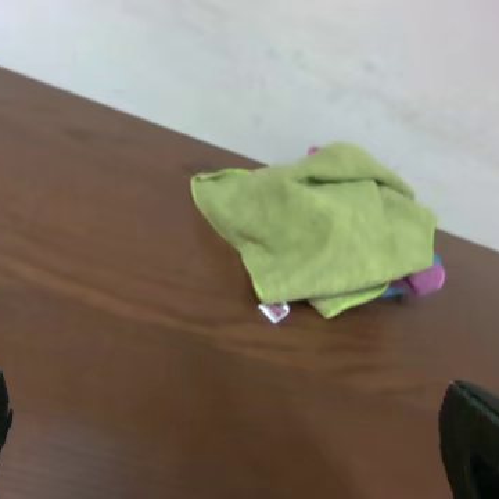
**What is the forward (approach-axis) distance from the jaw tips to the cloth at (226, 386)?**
About 17.1 centimeters.

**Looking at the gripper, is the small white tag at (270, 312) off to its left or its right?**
Right.

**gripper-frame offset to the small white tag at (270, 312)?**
4.0 centimeters right, 14.1 centimeters down, 25.9 centimeters forward.

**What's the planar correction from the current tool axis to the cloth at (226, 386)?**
0.2 centimeters right, 14.5 centimeters down.

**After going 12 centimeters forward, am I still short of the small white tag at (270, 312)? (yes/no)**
Yes.

